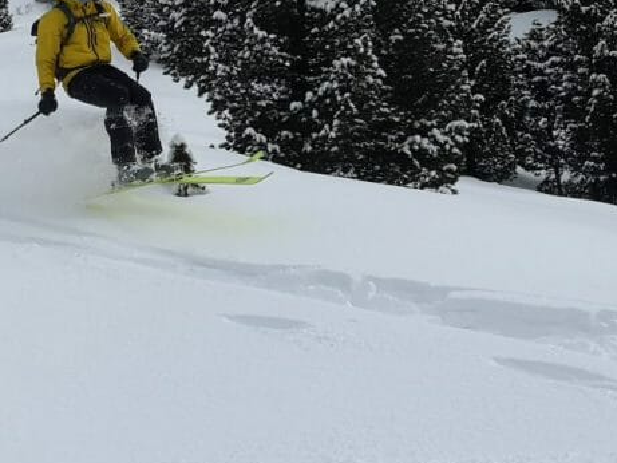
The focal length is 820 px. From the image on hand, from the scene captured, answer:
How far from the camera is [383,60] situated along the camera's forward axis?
61.8 feet

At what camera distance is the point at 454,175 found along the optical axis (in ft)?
60.8

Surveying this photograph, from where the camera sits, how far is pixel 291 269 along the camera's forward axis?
6.46 metres

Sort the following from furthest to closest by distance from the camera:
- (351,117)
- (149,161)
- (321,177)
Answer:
(351,117) > (321,177) > (149,161)

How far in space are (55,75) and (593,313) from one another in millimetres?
5648

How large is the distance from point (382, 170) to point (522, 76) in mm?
13522

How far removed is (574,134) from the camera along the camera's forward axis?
27.0m

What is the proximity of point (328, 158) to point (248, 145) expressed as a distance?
5.39ft

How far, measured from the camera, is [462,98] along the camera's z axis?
1967cm

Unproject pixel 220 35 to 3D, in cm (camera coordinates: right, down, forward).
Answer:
(-188, -419, 1716)

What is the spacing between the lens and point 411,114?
18969mm

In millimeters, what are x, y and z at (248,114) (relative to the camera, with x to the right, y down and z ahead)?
(-1241, -2437, 16764)

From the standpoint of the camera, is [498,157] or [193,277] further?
[498,157]

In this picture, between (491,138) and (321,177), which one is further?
(491,138)

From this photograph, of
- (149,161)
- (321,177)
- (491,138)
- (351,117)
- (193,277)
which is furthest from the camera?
(491,138)

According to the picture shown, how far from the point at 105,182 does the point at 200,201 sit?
1018mm

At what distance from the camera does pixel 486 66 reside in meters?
28.1

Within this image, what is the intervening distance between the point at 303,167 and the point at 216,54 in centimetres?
314

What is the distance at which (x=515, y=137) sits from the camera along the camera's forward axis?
2914 cm

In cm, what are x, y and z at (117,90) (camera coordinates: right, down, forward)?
(-194, -145, 826)

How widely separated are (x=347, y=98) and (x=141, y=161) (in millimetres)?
8465

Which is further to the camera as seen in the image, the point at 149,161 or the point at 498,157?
the point at 498,157

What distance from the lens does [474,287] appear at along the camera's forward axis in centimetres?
609
